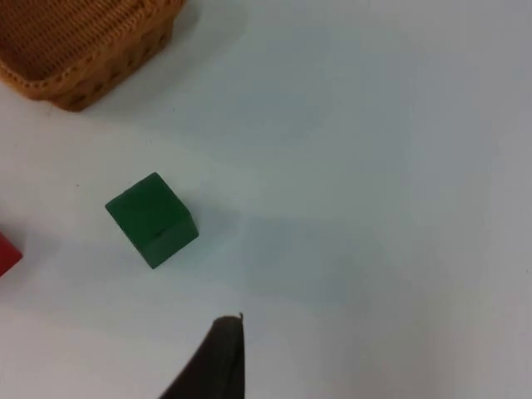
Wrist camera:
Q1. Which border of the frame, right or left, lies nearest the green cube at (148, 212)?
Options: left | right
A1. left

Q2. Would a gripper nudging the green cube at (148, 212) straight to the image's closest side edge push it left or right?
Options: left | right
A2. left

